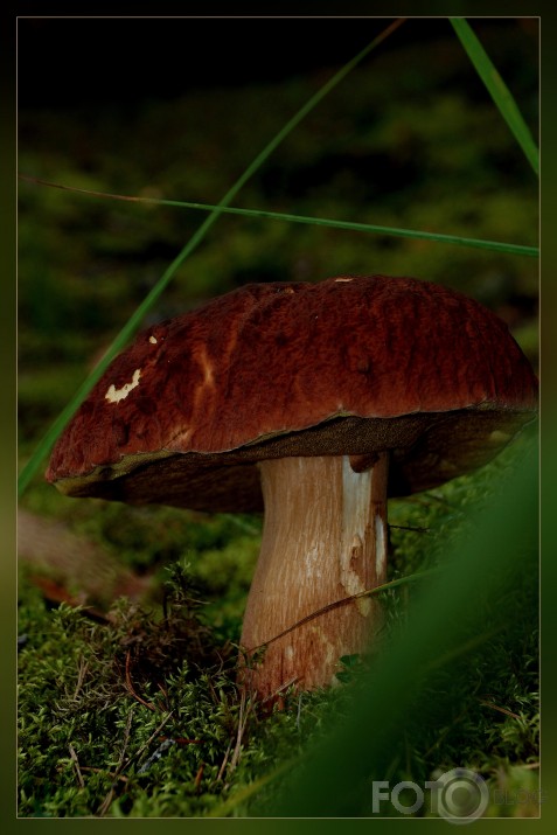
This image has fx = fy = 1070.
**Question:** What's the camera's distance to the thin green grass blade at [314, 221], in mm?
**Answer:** 271 mm

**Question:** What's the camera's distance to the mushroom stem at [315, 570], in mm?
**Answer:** 318 mm

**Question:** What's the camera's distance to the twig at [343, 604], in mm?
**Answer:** 314 mm

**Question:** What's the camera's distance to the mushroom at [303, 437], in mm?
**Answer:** 299 mm

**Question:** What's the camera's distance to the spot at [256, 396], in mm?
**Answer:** 275 mm

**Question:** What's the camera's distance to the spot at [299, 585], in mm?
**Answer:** 319 mm

